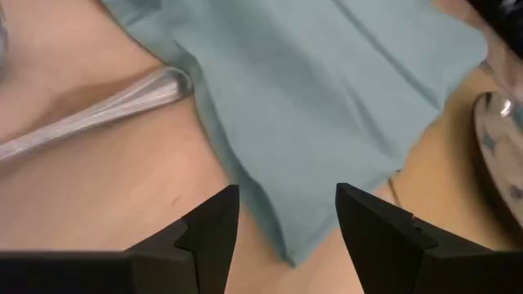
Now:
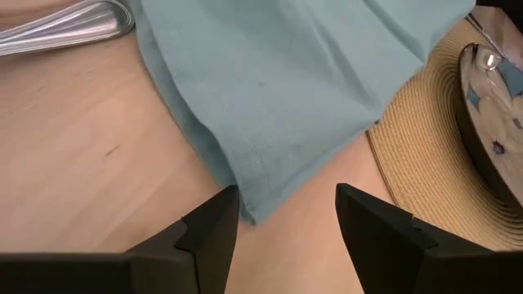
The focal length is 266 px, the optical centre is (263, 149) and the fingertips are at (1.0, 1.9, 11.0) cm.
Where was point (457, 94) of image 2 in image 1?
[472, 140]
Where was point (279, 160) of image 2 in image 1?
[314, 210]
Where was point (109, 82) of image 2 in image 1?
[173, 139]
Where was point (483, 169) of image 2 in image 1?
[501, 215]
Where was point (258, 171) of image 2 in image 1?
[297, 219]
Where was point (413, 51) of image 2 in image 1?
[430, 101]
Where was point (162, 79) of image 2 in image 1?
[215, 135]
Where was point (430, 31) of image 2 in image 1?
[444, 82]
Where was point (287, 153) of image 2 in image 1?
[320, 204]
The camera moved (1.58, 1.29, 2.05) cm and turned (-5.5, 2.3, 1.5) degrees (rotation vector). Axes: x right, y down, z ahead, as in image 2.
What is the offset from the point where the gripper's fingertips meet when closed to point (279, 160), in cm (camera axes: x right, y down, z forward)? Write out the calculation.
In image 1: (314, 210)
Lens distortion: small
Without the rotation = (314, 210) rotated by (5.5, -2.3, -1.5) degrees = (303, 182)
Disparity in x = 303 − 279 = 24 px
Pixels from centre = 303 − 263 = 40 px
Depth = (focal length × move right − pixels from centre × move ahead) / disparity = (266 × 1.58 − 40 × 2.05) / 24 = (420.28 − 82) / 24 = 338.28 / 24 = 14.1 cm
Right of the camera = (x − centre x) × depth / focal length = (279 − 263) × 14.1 / 266 = 0.8 cm
Down from the camera = (y − centre y) × depth / focal length = (160 − 149) × 14.1 / 266 = 0.6 cm
Offset = (right, down, depth) − fingertips = (0.8, 0.6, 14.1) − (1.0, 1.9, 11.0) = (-0.2, -1.3, 3.1) cm
Would the fingertips close on that exact spot? no
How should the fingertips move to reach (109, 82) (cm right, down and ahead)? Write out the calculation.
In image 1: (173, 139)
Lens distortion: small
Without the rotation = (173, 139) rotated by (5.5, -2.3, -1.5) degrees = (160, 115)
Disparity in x = 160 − 109 = 51 px
Pixels from centre = 160 − 263 = -103 px
Depth = (focal length × move right − pixels from centre × move ahead) / disparity = (266 × 1.58 − (-103) × 2.05) / 51 = (420.28 − (-211.15)) / 51 = 631.43 / 51 = 12.4 cm
Right of the camera = (x − centre x) × depth / focal length = (109 − 263) × 12.4 / 266 = -7.2 cm
Down from the camera = (y − centre y) × depth / focal length = (82 − 149) × 12.4 / 266 = -3.1 cm
Offset = (right, down, depth) − fingertips = (-7.2, -3.1, 12.4) − (1.0, 1.9, 11.0) = (-8.2, -5.0, 1.4) cm
Would the fingertips close on that exact spot? no
